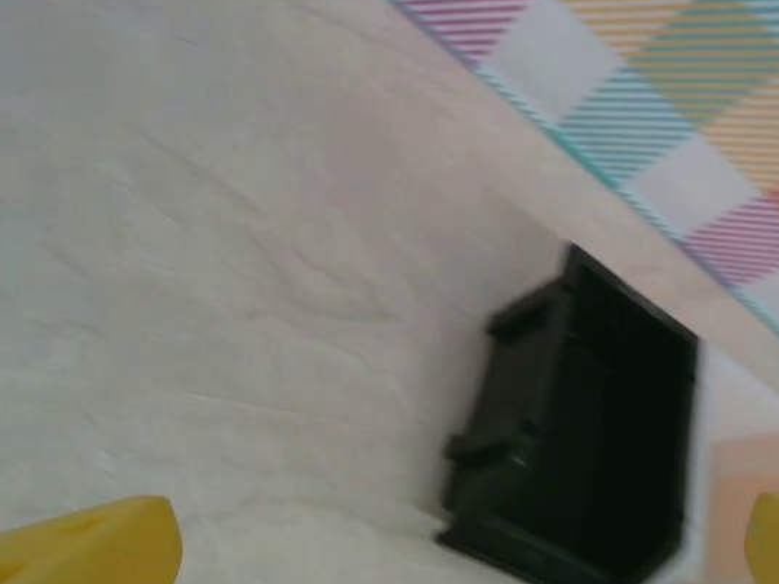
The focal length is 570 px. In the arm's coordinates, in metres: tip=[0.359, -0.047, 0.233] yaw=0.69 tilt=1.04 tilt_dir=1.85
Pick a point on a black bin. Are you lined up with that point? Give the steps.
Black bin: at (582, 424)
Spot straight below the gripper: (192, 565)
Error right in the image ≈ 0.233 m
Error up in the image ≈ 0.093 m
Image right, in the arm's axes = (cos(yaw), sin(yaw)) = (cos(0.69), sin(0.69)) = (0.771, 0.637)
Image up, in the arm's axes = (-sin(yaw), cos(yaw)) = (-0.637, 0.771)
Move = error right · image right + error up · image up = 0.233 · (0.771, 0.637) + 0.093 · (-0.637, 0.771) = (0.120, 0.220) m
Goal = tip + move = (0.359, -0.047) + (0.120, 0.220) = (0.479, 0.173) m
Distance to move = √(0.120² + 0.220²) = 0.251 m
Lined up (within 0.02 m)? 0.251 ≥ 0.02, so no
